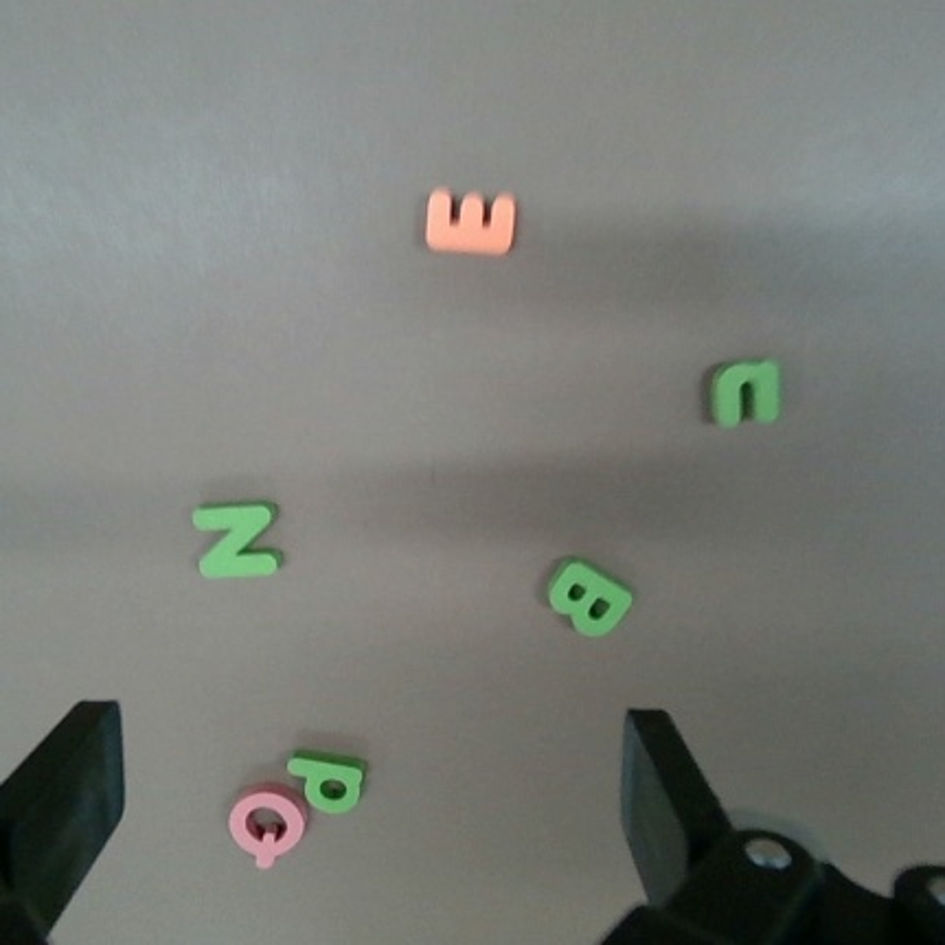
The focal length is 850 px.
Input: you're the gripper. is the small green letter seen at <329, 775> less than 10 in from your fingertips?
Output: yes
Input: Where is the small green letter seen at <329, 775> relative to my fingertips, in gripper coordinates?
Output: left: 1.3 in, then down: 4.1 in, then forward: 7.5 in
